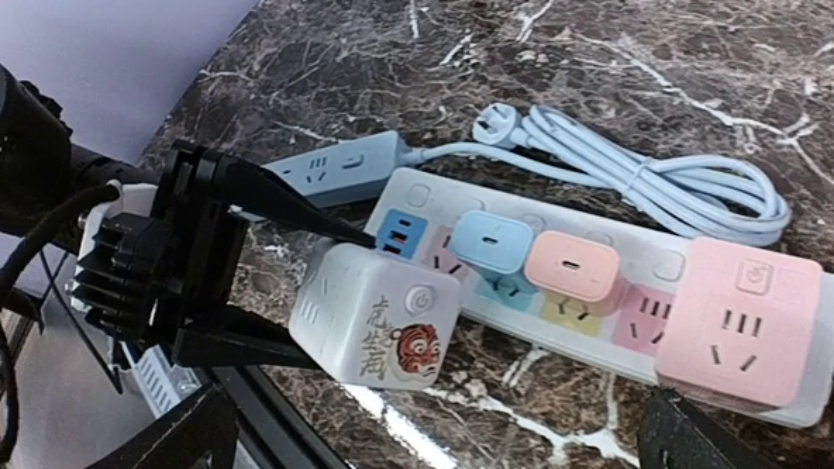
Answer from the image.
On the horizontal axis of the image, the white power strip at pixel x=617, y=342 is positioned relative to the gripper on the right.
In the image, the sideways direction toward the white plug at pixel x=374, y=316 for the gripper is left.
